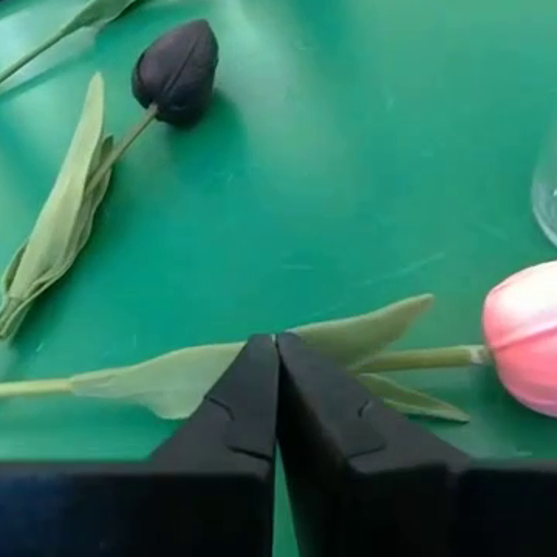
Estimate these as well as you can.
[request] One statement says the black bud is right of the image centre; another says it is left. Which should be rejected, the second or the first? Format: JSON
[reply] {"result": "the first"}
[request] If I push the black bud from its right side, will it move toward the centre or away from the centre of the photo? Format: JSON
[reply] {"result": "away from the centre"}
